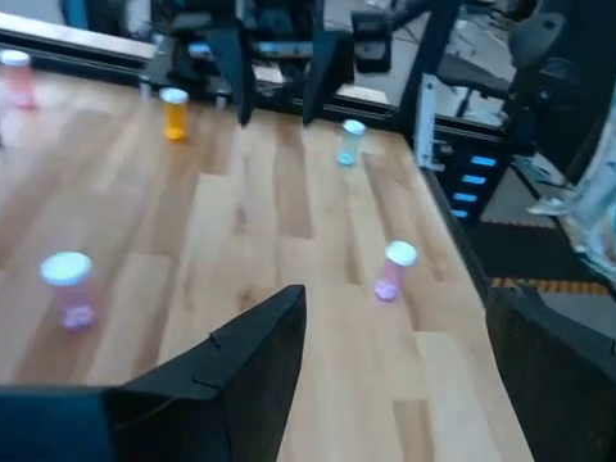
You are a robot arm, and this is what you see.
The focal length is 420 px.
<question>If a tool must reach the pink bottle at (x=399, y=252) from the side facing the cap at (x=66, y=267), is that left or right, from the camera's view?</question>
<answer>left</answer>
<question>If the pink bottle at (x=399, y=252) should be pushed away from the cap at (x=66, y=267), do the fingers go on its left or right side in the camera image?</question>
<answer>left</answer>
